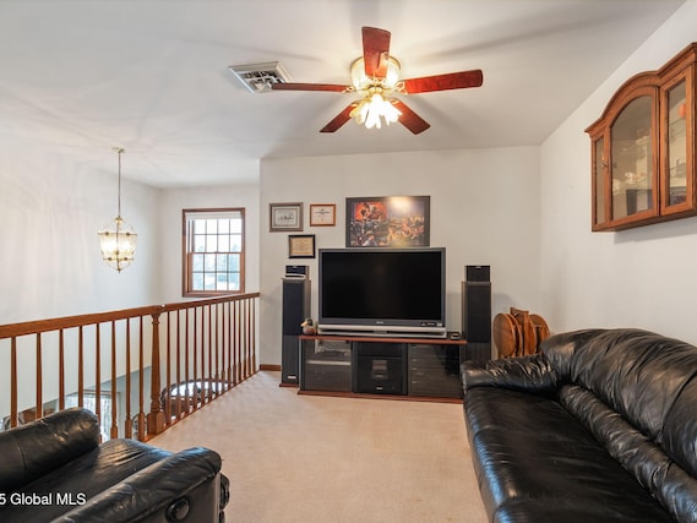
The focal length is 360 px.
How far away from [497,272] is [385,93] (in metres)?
2.55

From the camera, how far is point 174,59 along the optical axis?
2.23m

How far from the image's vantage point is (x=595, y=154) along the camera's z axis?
248cm

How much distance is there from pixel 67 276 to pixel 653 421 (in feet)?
18.3

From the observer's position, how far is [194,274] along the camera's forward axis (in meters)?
5.97

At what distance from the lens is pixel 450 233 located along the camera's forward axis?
13.1 ft

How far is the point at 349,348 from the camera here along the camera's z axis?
3.59 meters

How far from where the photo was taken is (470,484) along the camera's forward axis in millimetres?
2068

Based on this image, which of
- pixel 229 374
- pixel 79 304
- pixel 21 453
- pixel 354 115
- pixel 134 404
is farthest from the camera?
pixel 134 404

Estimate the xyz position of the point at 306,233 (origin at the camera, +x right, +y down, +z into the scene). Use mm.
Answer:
(-487, -332, 4291)

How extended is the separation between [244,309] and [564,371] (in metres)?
3.32

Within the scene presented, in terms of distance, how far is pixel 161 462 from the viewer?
1116 mm

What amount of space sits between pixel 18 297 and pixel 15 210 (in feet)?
3.06

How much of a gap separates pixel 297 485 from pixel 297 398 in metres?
1.39

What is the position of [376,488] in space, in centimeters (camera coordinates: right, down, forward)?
(16, 127, 204)

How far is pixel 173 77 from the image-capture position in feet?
8.00

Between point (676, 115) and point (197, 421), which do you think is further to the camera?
point (197, 421)

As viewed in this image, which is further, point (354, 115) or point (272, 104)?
point (272, 104)

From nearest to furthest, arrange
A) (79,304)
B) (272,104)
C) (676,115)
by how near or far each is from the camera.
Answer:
1. (676,115)
2. (272,104)
3. (79,304)

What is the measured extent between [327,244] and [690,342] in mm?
3199

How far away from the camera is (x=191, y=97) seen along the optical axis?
2727 millimetres

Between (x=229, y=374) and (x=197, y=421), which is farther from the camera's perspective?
(x=229, y=374)

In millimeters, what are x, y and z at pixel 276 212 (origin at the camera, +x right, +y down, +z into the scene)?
(-856, -582, 4339)
